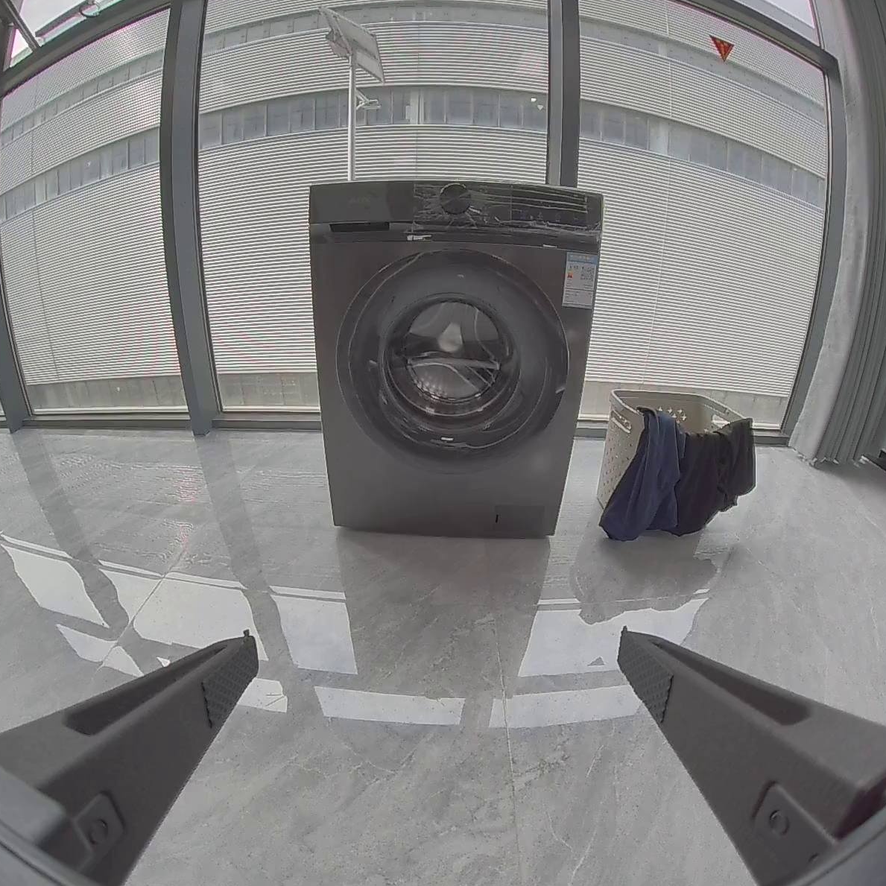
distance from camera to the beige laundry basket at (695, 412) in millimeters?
1101

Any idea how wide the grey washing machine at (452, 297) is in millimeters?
579

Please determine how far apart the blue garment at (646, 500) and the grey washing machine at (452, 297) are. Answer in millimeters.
657

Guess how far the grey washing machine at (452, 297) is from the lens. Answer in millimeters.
751

